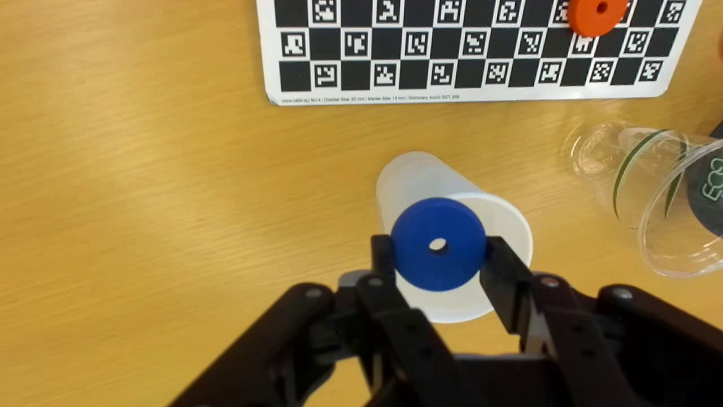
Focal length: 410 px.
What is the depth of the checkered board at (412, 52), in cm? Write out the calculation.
Real size ≈ 29.8 cm
Opposite edges: (262, 52), (681, 52)
Size in pixels = 681 - 262 = 419 px
Distance from the camera = focal length · real size / size in pixels = 410 · 29.8 / 419 = 29.2 cm
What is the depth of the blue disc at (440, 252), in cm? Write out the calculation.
Real size ≈ 3.6 cm
Opposite edges: (432, 198), (447, 290)
Size in pixels = √((447 - 432)² + (290 - 198)²) = 93 px
Distance from the camera = focal length · real size / size in pixels = 410 · 3.6 / 93 = 15.9 cm
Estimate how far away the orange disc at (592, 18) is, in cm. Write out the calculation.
Real size ≈ 3.5 cm
Opposite edges: (568, 18), (622, 18)
Size in pixels = 622 - 568 = 54 px
Distance from the camera = focal length · real size / size in pixels = 410 · 3.5 / 54 = 26.6 cm
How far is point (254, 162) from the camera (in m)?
0.303
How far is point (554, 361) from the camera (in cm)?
8.9
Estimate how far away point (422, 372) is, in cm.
8.1
